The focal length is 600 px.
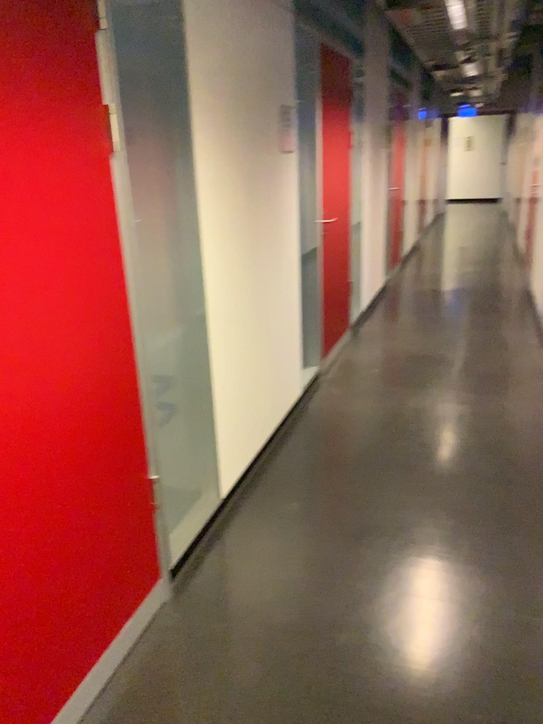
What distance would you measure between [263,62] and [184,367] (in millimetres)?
1553

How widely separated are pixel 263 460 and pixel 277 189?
1.43 meters

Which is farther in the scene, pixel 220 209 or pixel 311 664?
pixel 220 209

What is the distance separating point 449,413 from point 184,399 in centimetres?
183

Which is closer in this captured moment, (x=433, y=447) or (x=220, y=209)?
(x=220, y=209)

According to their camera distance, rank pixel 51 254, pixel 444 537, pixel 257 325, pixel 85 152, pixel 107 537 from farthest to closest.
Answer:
pixel 257 325, pixel 444 537, pixel 107 537, pixel 85 152, pixel 51 254

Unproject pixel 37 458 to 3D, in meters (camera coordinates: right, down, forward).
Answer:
(-0.57, 0.26, 1.48)

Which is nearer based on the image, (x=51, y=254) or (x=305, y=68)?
(x=51, y=254)

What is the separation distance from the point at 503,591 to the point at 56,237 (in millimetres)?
1855

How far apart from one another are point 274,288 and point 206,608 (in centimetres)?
170

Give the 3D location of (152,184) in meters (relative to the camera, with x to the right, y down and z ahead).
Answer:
(-0.41, -0.59, 2.08)

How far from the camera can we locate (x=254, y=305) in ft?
9.63

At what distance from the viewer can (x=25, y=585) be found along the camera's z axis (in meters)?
1.47

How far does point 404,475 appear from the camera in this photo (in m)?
2.87

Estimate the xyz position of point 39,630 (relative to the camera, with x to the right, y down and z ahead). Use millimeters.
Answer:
(-589, 706, 1533)

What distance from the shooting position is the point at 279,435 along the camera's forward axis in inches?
131

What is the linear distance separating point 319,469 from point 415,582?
0.89m

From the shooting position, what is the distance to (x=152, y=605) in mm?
2070

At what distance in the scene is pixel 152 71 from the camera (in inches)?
77.5

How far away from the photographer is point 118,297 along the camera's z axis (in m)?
1.79

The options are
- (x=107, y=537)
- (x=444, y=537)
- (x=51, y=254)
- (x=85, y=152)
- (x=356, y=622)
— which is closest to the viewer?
(x=51, y=254)

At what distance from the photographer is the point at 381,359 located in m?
4.49

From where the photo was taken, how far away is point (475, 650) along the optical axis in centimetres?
186
